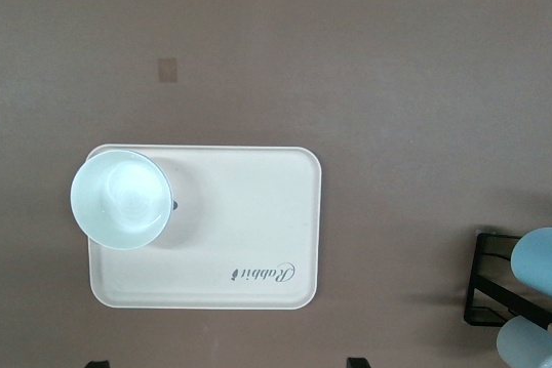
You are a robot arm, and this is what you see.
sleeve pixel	Not in this picture
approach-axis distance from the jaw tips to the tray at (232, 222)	37.1 cm
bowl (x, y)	(122, 197)
